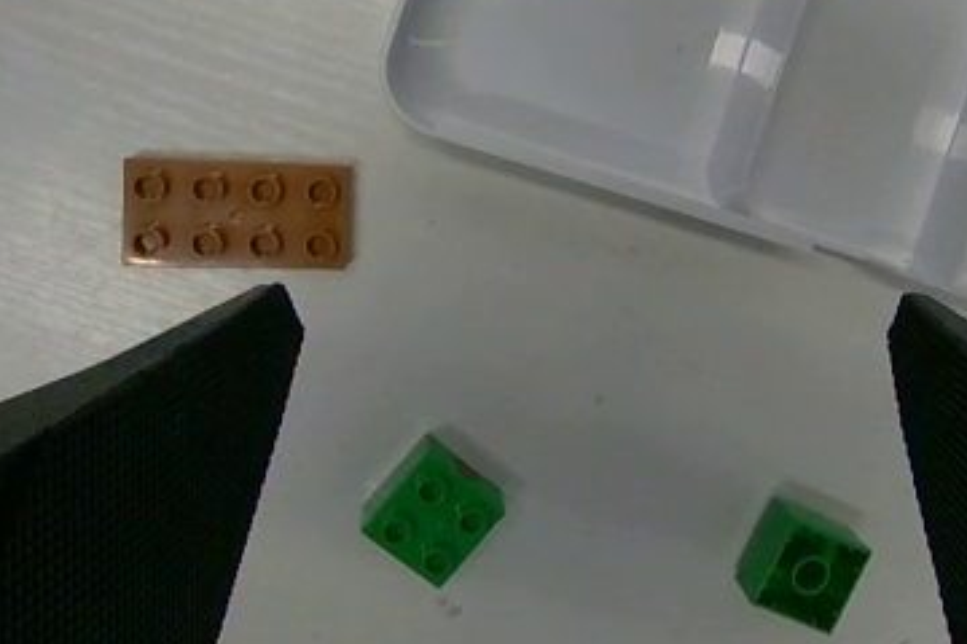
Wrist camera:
What does the small green block seen at column 433, row 511 measure across?
A: 0.6 in B: 1.3 in
B: 1.3 in
Let me know the depth of the small green block seen at column 433, row 511.
A: 1.7 in B: 12.5 in C: 3.3 in D: 6.4 in
B: 12.5 in
